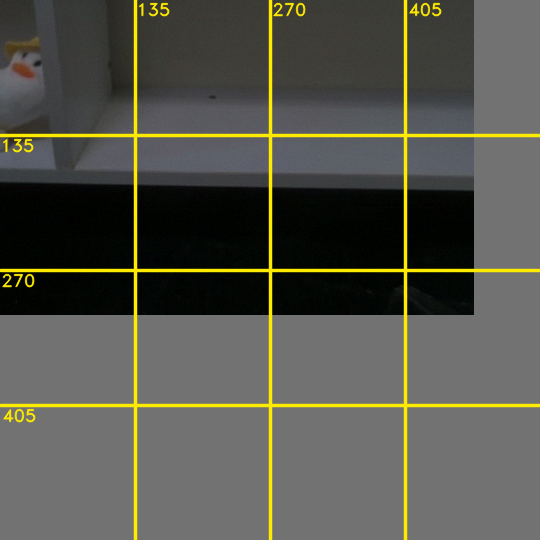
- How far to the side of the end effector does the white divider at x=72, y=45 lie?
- Left 8.8 cm
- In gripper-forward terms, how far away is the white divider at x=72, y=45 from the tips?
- Approx. 24.4 cm
